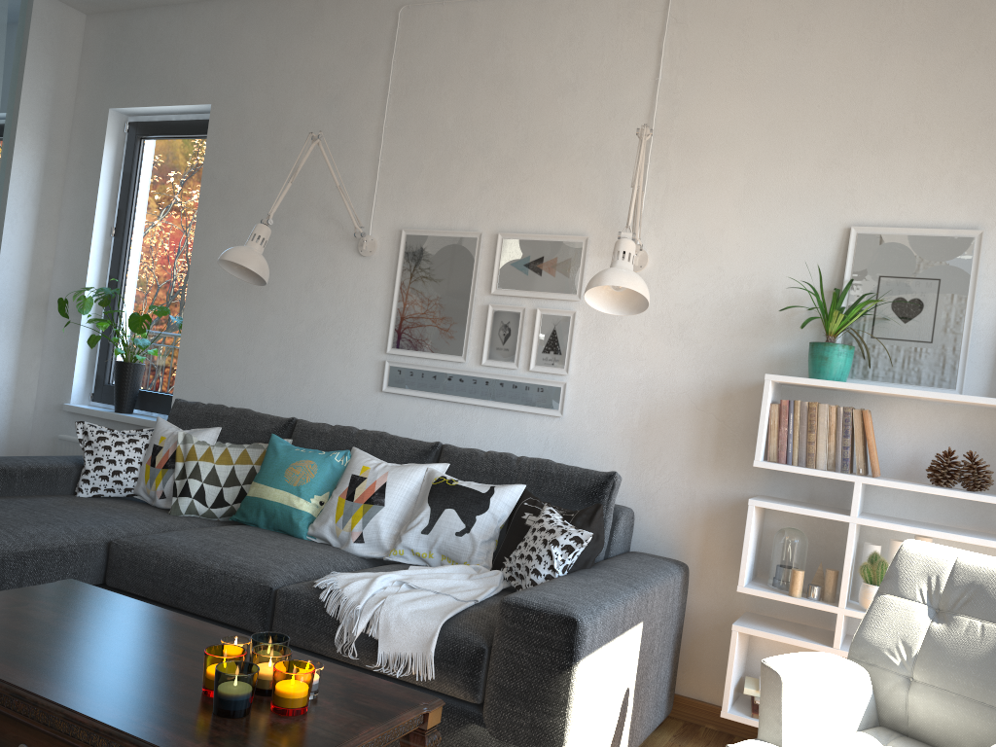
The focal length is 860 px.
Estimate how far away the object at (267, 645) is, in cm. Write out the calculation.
Endpoints: (249, 649), (290, 649)
True size ≈ 8.4 cm
Size in the image = 290 − 249 = 41 px
Depth = focal length × true size ÷ size in the image = 860 × 8.4 ÷ 41 = 176.2 cm
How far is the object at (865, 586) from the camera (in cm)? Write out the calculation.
Endpoints: (870, 543), (865, 609)
True size ≈ 21.0 cm
Size in the image = √((870 − 865)² + (609 − 543)²) = 66 px
Depth = focal length × true size ÷ size in the image = 860 × 21.0 ÷ 66 = 273.6 cm
